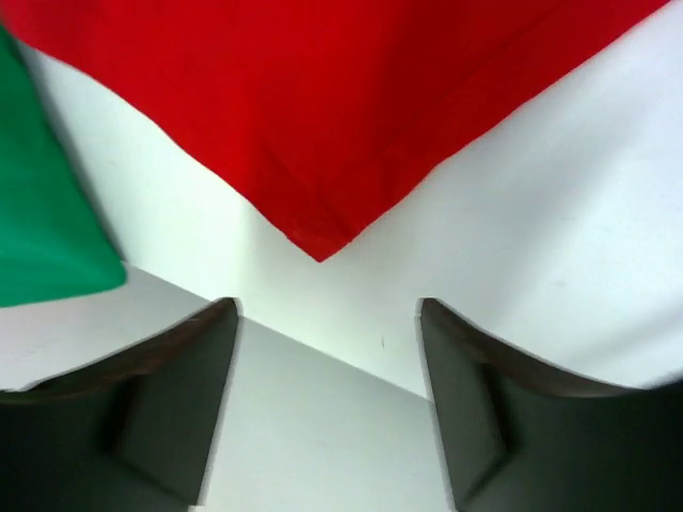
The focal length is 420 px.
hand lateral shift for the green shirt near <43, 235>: left 0.156 m
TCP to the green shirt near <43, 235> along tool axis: 0.069 m
